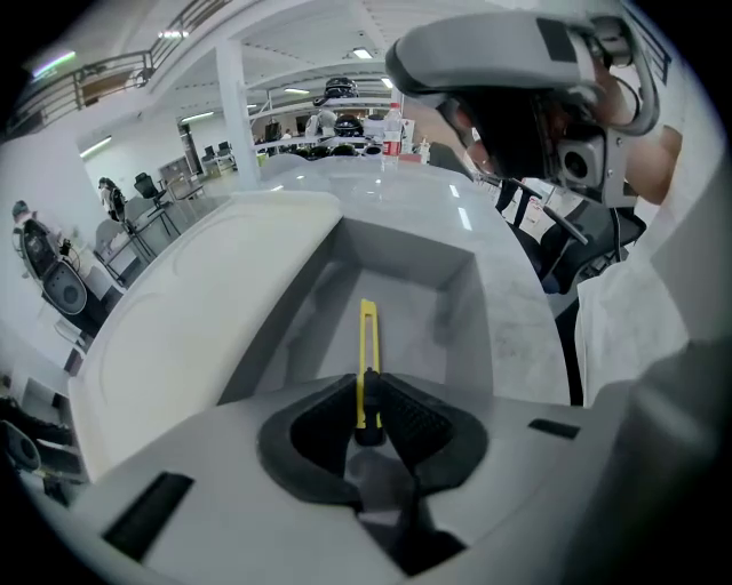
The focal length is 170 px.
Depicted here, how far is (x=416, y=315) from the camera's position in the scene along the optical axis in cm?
15.2

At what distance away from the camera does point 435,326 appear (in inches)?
5.70

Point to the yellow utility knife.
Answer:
(366, 337)

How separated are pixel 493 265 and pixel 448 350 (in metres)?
0.168

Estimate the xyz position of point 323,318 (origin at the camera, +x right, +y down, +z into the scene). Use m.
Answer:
(-0.037, 0.024, 0.147)

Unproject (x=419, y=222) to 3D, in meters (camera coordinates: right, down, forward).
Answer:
(0.093, -0.120, 0.279)

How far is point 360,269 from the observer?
18.5cm

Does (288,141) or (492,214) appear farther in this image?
(288,141)

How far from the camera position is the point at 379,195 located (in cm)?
35.0

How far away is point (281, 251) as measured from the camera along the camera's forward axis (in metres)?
0.108

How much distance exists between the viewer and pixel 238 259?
0.337 ft

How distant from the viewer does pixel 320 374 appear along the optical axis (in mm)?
117

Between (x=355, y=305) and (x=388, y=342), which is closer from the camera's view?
(x=388, y=342)

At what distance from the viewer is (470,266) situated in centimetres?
13.3

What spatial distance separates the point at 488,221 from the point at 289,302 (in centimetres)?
40.2

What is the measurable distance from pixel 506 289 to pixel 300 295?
0.791 feet

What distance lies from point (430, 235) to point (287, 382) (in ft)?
0.858

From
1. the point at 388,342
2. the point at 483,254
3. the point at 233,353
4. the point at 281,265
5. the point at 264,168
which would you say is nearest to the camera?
the point at 233,353

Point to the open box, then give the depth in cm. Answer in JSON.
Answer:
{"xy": [402, 246], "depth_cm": 15.1}
